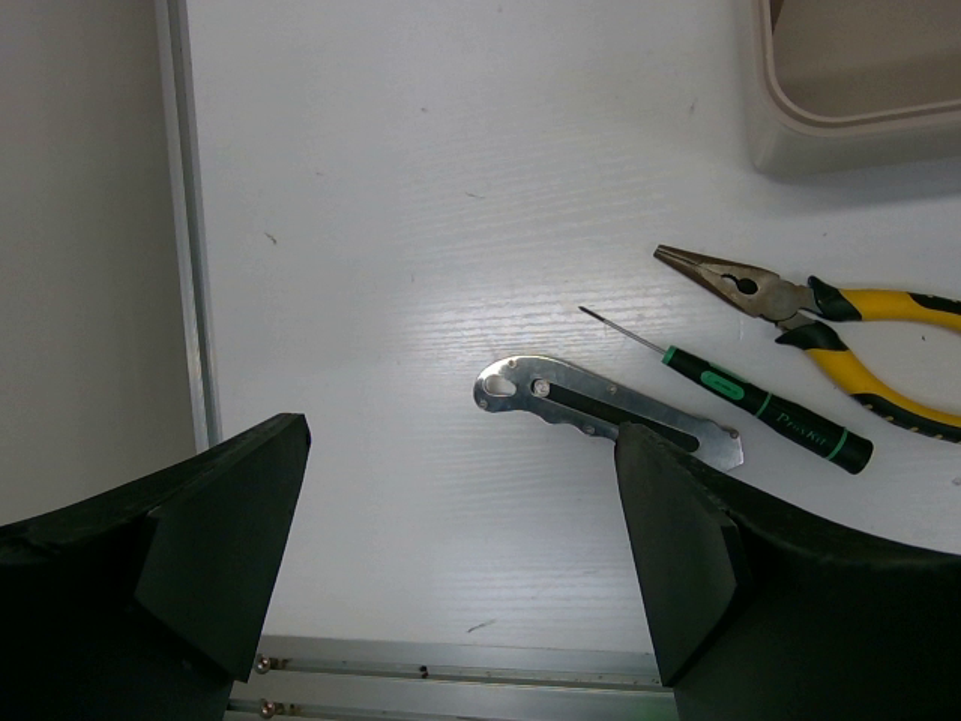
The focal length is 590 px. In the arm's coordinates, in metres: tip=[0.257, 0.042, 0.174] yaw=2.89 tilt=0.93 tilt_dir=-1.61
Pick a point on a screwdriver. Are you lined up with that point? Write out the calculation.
Screwdriver: at (751, 397)
Spot straight below the gripper: (551, 404)
Offset right in the image ≈ 0.094 m
Offset up in the image ≈ 0.005 m
Image right, in the arm's axes = (cos(yaw), sin(yaw)) = (cos(2.89), sin(2.89)) = (-0.969, 0.249)
Image up, in the arm's axes = (-sin(yaw), cos(yaw)) = (-0.249, -0.969)
Move = offset right × image right + offset up × image up = 0.094 × (-0.969, 0.249) + 0.005 × (-0.249, -0.969) = (-0.092, 0.019) m
New position = tip + move = (0.257, 0.042) + (-0.092, 0.019) = (0.165, 0.061) m
Distance to move = √((-0.092)² + 0.019²) = 0.094 m
Lined up (within 0.02 m)? 0.094 ≥ 0.02, so no
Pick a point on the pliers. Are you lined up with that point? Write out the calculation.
Pliers: at (784, 301)
Spot straight below the gripper: (551, 404)
Offset right in the image ≈ 0.108 m
Offset up in the image ≈ 0.049 m
Image right, in the arm's axes = (cos(yaw), sin(yaw)) = (cos(2.89), sin(2.89)) = (-0.969, 0.249)
Image up, in the arm's axes = (-sin(yaw), cos(yaw)) = (-0.249, -0.969)
Move = offset right × image right + offset up × image up = 0.108 × (-0.969, 0.249) + 0.049 × (-0.249, -0.969) = (-0.117, -0.021) m
New position = tip + move = (0.257, 0.042) + (-0.117, -0.021) = (0.140, 0.021) m
Distance to move = √((-0.117)² + (-0.021)²) = 0.119 m
Lined up (within 0.02 m)? 0.119 ≥ 0.02, so no
